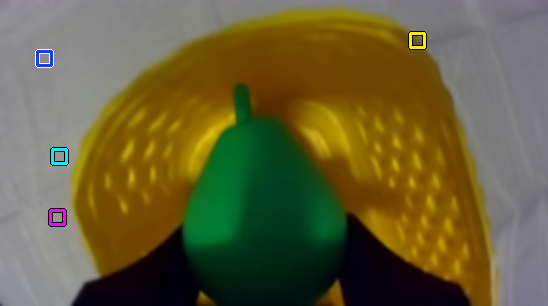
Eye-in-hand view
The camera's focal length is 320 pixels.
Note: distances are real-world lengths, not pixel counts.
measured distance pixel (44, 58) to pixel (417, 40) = 33 centimeters
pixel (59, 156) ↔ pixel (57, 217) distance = 5 centimeters
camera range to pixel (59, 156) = 22 centimeters
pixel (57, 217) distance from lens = 21 centimeters
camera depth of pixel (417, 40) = 23 centimeters
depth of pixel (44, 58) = 22 centimeters
